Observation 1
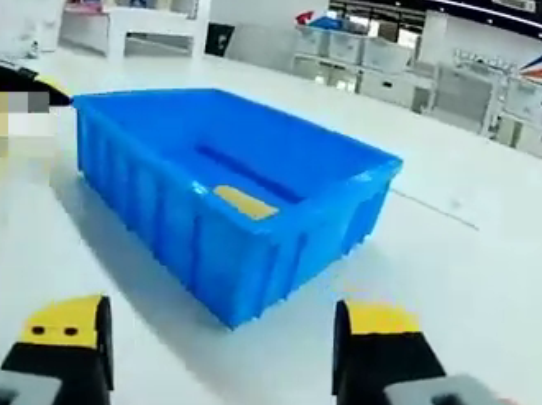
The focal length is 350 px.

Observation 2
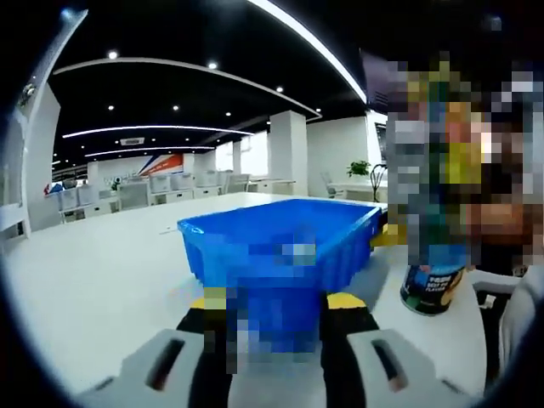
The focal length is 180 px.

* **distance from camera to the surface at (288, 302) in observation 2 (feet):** 0.3
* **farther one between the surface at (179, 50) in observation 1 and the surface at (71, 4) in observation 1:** surface at (179, 50) in observation 1
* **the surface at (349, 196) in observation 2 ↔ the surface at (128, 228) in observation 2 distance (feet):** 7.5
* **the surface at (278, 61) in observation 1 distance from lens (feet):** 7.8
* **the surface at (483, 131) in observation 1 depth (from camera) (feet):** 6.0
